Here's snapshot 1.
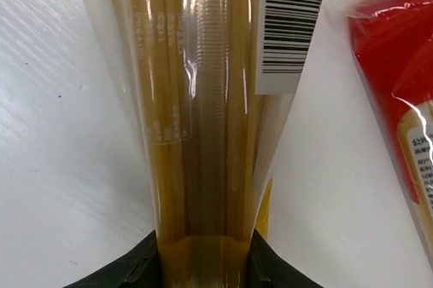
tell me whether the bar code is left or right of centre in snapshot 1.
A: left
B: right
B

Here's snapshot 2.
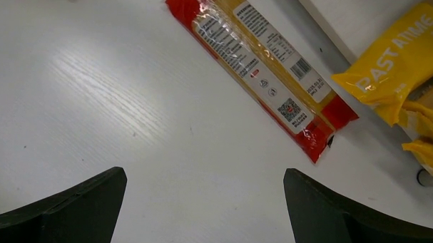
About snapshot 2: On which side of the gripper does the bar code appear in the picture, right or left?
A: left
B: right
B

